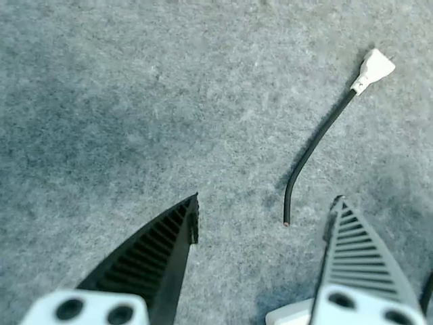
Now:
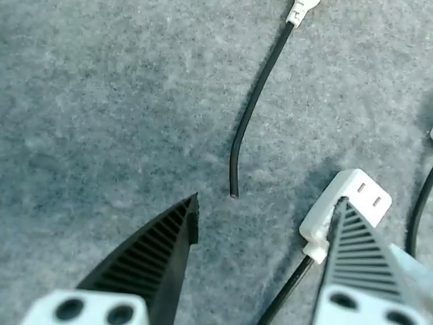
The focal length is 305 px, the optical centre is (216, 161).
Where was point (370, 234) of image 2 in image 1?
on the gripper
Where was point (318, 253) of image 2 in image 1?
hidden
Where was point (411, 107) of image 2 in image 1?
out of view
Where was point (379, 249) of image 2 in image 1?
on the gripper
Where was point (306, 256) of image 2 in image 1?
hidden
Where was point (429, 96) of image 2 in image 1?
out of view
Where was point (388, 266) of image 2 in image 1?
on the gripper
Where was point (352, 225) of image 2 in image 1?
on the gripper
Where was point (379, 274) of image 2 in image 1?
on the gripper
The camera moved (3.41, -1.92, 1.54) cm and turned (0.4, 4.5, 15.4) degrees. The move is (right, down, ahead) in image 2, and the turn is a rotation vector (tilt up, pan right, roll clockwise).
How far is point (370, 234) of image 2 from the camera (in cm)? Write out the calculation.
Match in image 1: it moves with the camera, so can't triangulate
Estimated depth ~ 10.0 cm
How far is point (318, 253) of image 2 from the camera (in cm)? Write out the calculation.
Match in image 1: hidden, so can't triangulate
Estimated depth ~ 17.9 cm
